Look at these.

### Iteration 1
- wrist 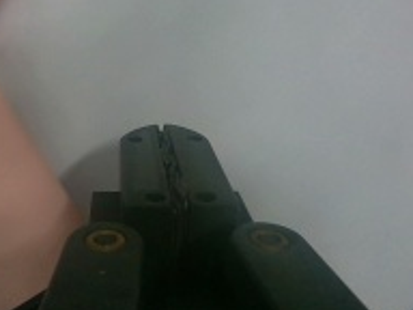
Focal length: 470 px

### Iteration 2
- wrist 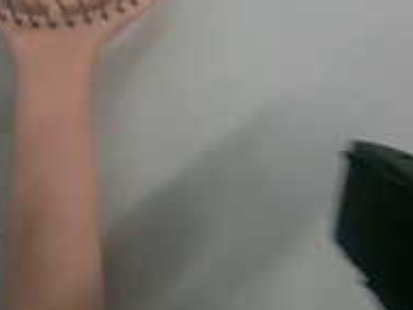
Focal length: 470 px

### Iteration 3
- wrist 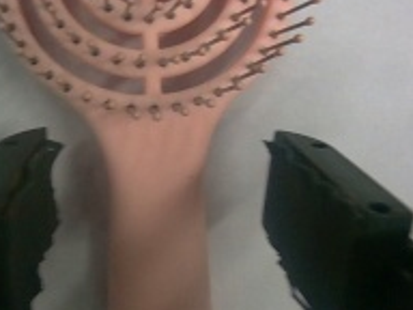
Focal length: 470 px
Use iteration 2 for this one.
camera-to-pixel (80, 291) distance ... 3.6 in
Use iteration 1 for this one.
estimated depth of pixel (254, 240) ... 2.9 in
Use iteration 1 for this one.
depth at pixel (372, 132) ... 5.0 in
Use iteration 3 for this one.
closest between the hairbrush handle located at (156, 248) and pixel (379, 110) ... the hairbrush handle located at (156, 248)
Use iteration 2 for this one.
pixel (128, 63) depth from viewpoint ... 5.8 in
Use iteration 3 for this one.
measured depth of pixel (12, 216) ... 2.7 in
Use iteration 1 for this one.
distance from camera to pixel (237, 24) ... 5.0 in
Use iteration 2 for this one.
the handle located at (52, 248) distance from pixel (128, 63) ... 2.9 in
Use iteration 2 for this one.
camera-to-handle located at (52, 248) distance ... 3.6 in
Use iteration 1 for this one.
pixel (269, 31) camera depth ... 5.1 in
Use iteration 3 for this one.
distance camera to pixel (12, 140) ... 3.5 in
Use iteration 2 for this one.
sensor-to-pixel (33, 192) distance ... 3.8 in
